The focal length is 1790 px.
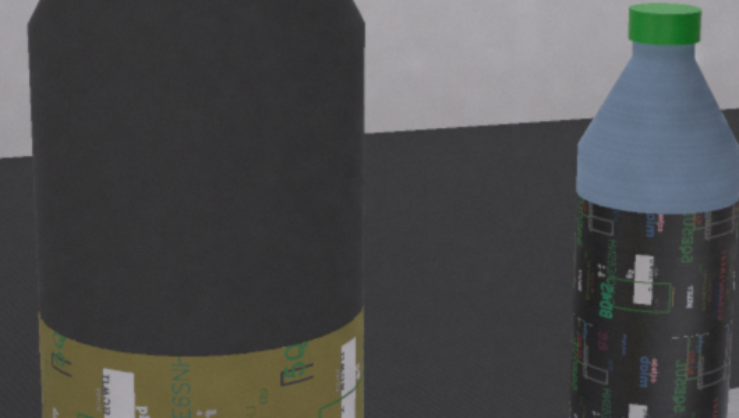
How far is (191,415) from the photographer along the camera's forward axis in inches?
17.89

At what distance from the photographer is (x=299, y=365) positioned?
1.512 ft

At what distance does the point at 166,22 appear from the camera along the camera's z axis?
1.416 ft

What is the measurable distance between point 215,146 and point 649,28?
0.33 meters

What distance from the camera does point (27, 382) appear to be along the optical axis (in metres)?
2.58

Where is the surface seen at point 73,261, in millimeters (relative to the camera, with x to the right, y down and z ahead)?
(-75, 13, 455)

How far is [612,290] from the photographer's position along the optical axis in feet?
2.43

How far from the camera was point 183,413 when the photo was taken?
17.88 inches

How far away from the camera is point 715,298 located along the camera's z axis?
0.74 metres

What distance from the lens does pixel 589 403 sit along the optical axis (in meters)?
0.76

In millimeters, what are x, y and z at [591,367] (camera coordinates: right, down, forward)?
(94, 67, 758)

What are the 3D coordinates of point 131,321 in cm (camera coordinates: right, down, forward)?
(-5.9, 2.8, 45.0)

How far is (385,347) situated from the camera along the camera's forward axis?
2.72 metres
